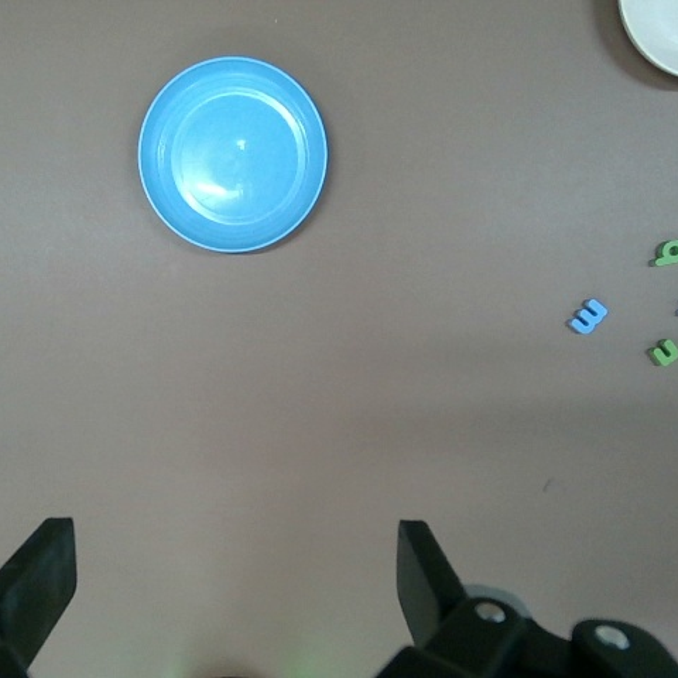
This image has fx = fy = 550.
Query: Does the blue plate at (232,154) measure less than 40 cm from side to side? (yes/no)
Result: yes
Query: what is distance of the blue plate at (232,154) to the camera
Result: 59.1 cm
